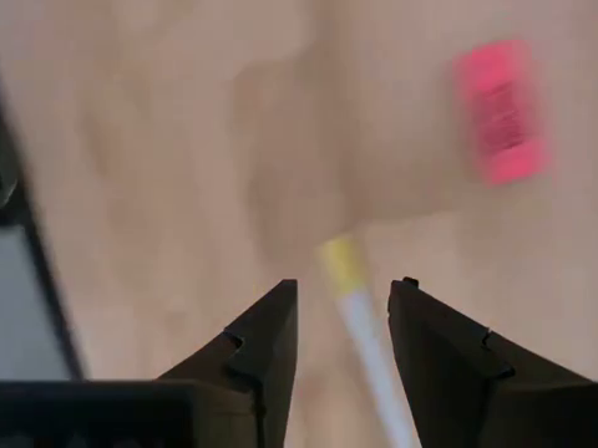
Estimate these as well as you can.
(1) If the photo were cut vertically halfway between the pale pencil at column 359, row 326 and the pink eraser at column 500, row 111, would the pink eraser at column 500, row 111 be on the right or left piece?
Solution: right
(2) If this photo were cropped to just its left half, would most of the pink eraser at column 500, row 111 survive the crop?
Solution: no
